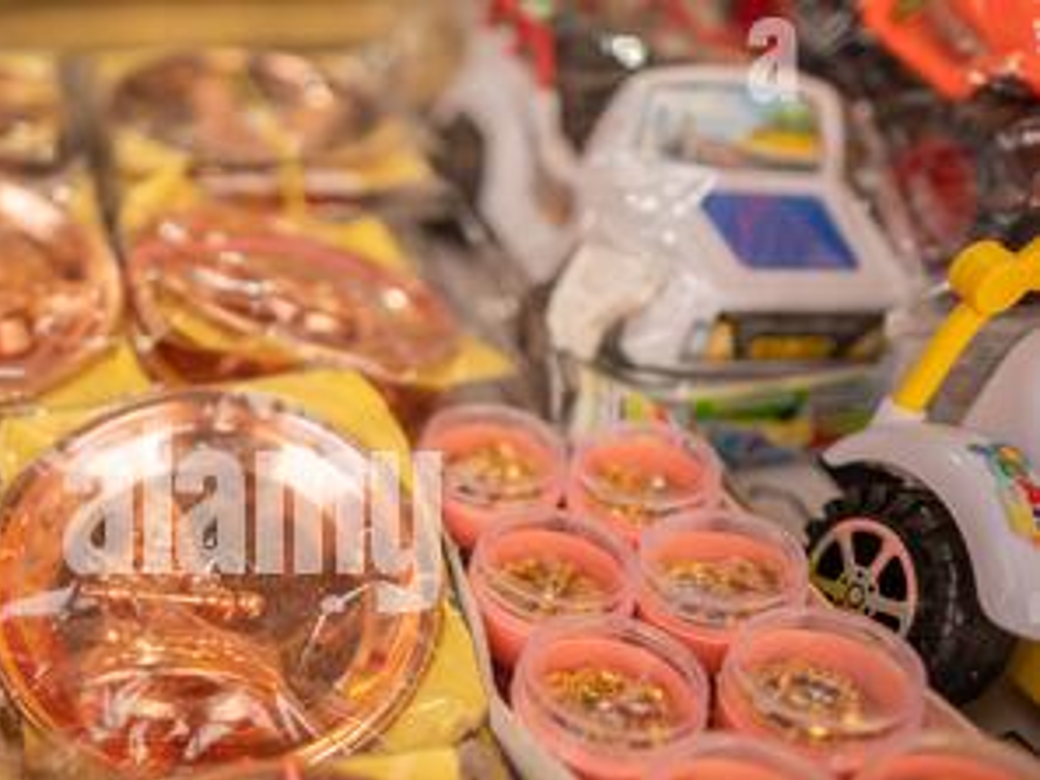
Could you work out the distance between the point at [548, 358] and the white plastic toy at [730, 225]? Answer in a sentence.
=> Measured in 3D, the distance from the point at [548, 358] to the white plastic toy at [730, 225] is 3.1 inches.
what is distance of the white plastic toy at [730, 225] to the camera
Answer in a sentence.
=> Looking through the camera, the white plastic toy at [730, 225] is about 29.5 inches away.
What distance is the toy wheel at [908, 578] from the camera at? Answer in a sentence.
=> The estimated depth of the toy wheel at [908, 578] from the camera is 24.8 inches.
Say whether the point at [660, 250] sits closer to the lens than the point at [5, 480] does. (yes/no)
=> no
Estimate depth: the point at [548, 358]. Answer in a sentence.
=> In this image, the depth of the point at [548, 358] is roughly 30.4 inches.
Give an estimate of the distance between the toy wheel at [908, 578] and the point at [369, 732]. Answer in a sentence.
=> The distance separating the toy wheel at [908, 578] and the point at [369, 732] is roughly 6.7 inches.
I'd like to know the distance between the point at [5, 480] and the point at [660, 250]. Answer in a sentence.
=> Measured in 3D, the distance from the point at [5, 480] to the point at [660, 250] is 9.9 inches.
